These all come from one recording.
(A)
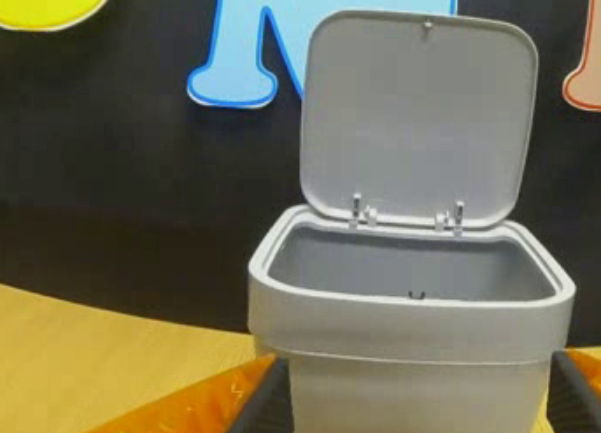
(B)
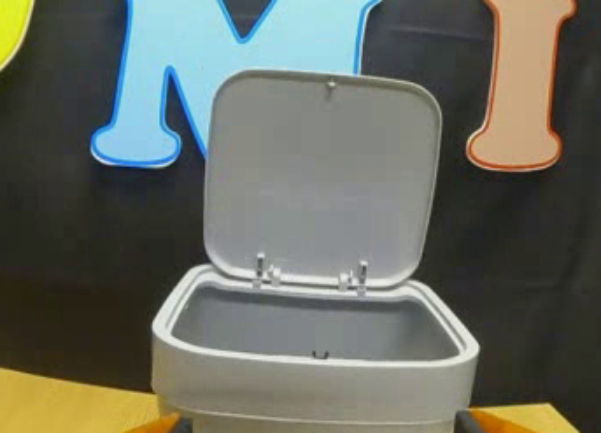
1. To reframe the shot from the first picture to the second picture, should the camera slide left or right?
Right.
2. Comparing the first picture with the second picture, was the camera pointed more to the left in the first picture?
Yes.
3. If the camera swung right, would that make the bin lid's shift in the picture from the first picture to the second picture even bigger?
Yes.
